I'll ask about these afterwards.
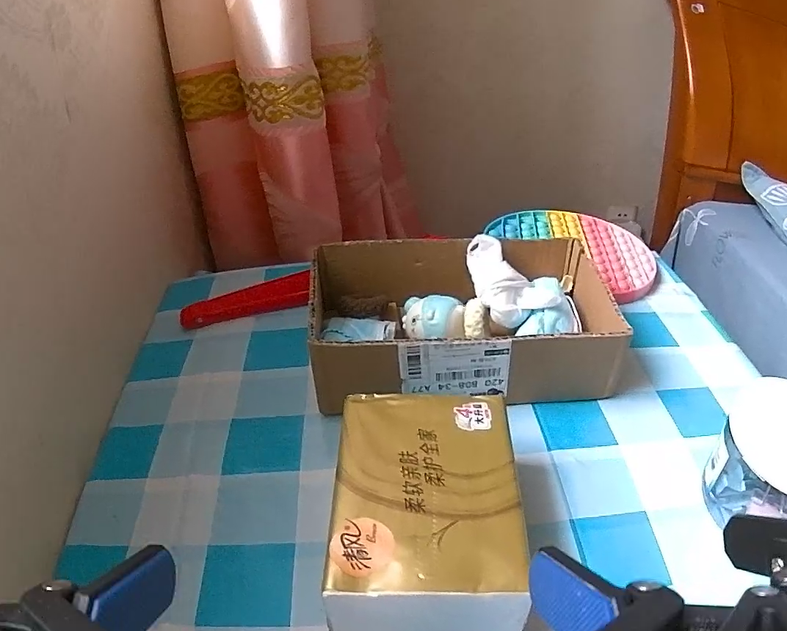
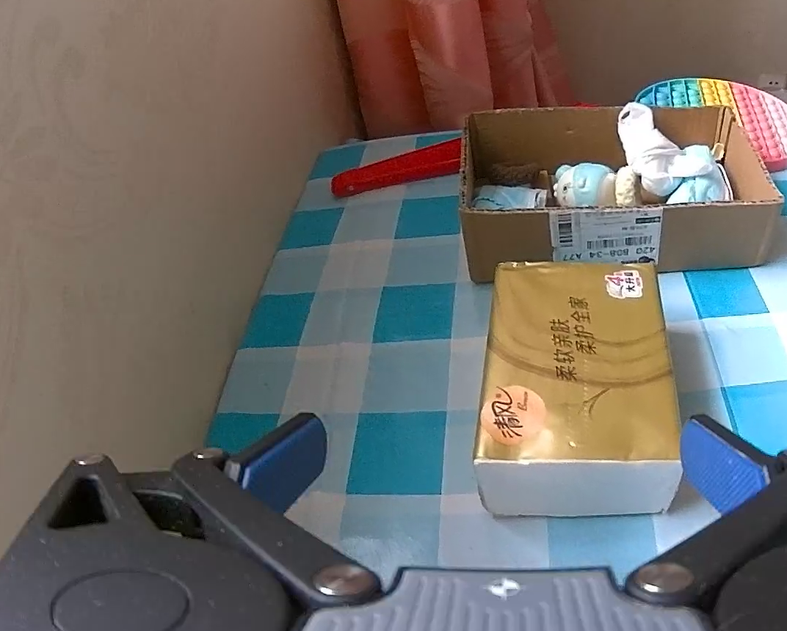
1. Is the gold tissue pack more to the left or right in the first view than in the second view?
left
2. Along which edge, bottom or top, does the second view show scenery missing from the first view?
bottom
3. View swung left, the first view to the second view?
yes
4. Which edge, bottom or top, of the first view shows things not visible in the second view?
top
